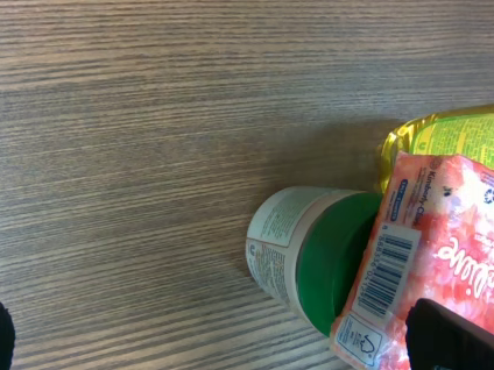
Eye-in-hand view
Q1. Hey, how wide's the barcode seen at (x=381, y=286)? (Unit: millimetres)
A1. I'd estimate 12 millimetres.

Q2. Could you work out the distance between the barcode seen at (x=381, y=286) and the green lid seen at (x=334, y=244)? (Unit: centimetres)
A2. Approximately 2.4 centimetres.

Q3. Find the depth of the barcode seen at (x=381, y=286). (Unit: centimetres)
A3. The barcode seen at (x=381, y=286) sits about 12.0 centimetres away.

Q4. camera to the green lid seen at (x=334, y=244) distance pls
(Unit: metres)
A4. About 0.141 metres from the camera.

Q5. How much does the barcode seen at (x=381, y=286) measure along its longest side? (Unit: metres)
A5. I'd say 0.029 metres.

